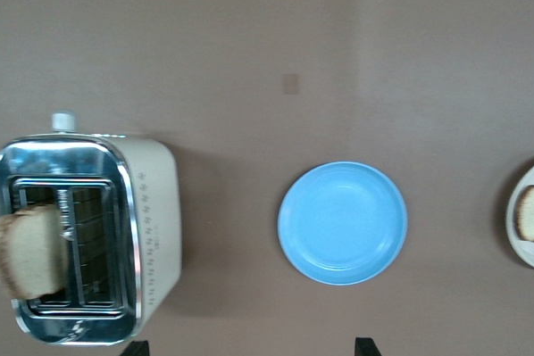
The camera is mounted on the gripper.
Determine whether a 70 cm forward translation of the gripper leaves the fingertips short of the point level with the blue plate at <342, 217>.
no
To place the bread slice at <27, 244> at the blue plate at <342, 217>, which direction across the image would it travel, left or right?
right
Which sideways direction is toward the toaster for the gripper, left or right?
left
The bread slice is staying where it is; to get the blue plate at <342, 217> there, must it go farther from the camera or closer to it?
closer
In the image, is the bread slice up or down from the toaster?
down
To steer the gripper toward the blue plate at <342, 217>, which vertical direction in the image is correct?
up
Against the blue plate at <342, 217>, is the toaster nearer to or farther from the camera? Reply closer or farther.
closer
